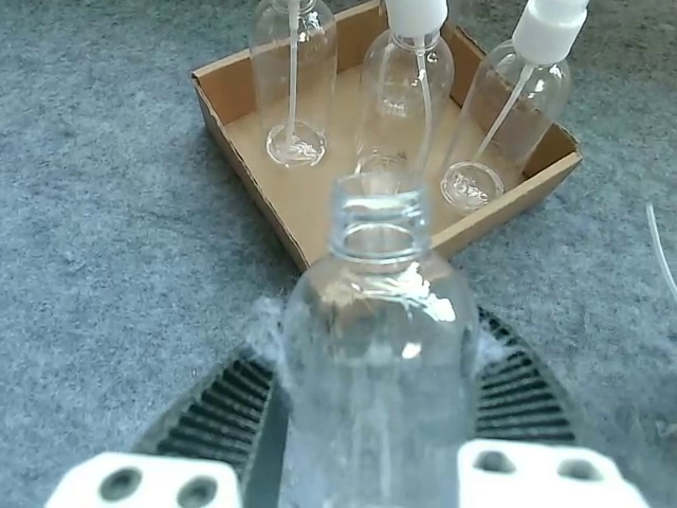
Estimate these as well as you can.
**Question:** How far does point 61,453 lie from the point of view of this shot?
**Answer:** approx. 21.1cm

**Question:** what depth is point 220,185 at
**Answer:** approx. 28.0cm

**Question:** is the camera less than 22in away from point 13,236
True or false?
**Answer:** true

